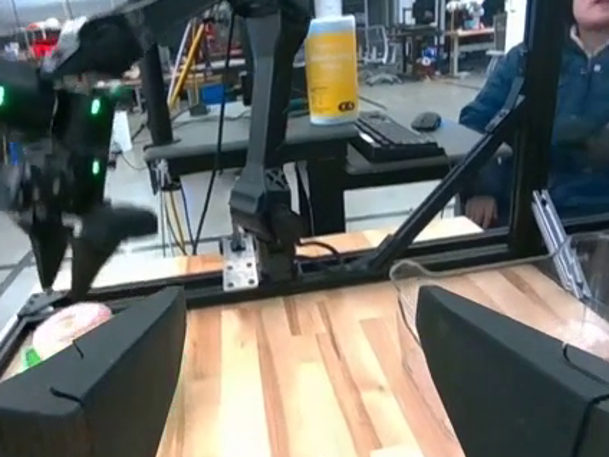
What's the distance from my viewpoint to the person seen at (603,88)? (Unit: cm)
Approximately 101.9 cm.
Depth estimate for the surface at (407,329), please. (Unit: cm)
I'd say 57.7 cm.
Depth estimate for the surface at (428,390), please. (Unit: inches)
The depth is 19.1 in.
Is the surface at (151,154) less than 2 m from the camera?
Yes.
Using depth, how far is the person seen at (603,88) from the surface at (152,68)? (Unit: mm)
Close to 947 mm.
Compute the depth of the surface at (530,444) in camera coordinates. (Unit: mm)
Its depth is about 74 mm.
